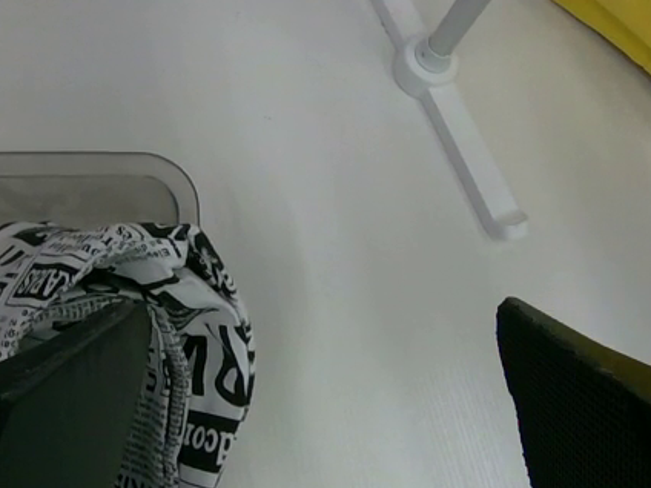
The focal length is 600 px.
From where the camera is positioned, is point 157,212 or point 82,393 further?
point 157,212

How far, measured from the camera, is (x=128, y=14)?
548 millimetres

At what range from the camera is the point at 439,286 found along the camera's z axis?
52.1cm

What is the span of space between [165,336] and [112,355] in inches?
9.66

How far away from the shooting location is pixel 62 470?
10.3cm

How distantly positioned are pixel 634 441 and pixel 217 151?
472 millimetres

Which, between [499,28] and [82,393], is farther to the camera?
[499,28]

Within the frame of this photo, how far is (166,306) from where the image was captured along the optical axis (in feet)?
1.120

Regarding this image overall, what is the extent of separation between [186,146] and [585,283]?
14.89 inches

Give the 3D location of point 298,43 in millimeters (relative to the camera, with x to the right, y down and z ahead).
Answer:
(-26, -192, 571)

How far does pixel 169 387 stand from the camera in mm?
374

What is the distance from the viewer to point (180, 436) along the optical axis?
360 millimetres

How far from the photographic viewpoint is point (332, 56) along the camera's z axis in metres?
0.574

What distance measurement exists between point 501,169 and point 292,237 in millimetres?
213

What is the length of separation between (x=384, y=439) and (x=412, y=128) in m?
0.280

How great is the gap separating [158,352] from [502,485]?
29.7 centimetres

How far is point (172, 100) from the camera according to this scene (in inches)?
20.85

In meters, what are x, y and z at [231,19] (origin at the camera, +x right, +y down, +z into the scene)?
(-0.090, -0.215, 0.566)

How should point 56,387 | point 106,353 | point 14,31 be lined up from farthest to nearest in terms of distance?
point 14,31
point 106,353
point 56,387

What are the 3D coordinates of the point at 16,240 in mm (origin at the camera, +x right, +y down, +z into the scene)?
(-217, -3, 413)

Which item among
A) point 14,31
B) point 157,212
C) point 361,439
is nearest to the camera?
point 157,212

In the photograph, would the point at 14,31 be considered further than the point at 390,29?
No

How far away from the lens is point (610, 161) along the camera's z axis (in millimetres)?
595
